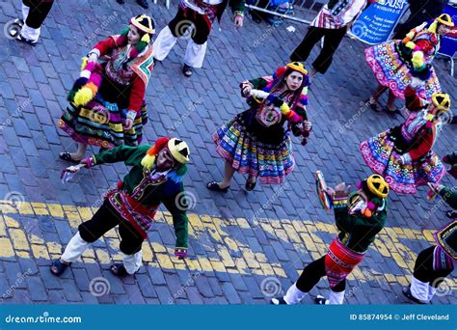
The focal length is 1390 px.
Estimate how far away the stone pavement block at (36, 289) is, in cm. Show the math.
Edge pixels: (33, 276), (39, 301)
True size ≈ 24.0 cm
Size in the image = √((39 - 33)² + (301 - 276)²) = 26 px
Distance = focal length × true size / size in the image = 1390 × 24.0 / 26 = 1283.1 cm
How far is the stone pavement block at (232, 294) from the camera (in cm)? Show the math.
Edge pixels: (225, 282), (235, 303)
True size ≈ 25.0 cm
Size in the image = √((235 - 225)² + (303 - 282)²) = 23 px
Distance = focal length × true size / size in the image = 1390 × 25.0 / 23 = 1510.9 cm
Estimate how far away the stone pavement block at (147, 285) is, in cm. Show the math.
Edge pixels: (140, 272), (151, 298)
True size ≈ 28.0 cm
Size in the image = √((151 - 140)² + (298 - 272)²) = 28 px
Distance = focal length × true size / size in the image = 1390 × 28.0 / 28 = 1390.0 cm
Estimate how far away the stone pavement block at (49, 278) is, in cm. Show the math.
Edge pixels: (43, 262), (57, 289)
True size ≈ 29.0 cm
Size in the image = √((57 - 43)² + (289 - 262)²) = 30 px
Distance = focal length × true size / size in the image = 1390 × 29.0 / 30 = 1343.7 cm
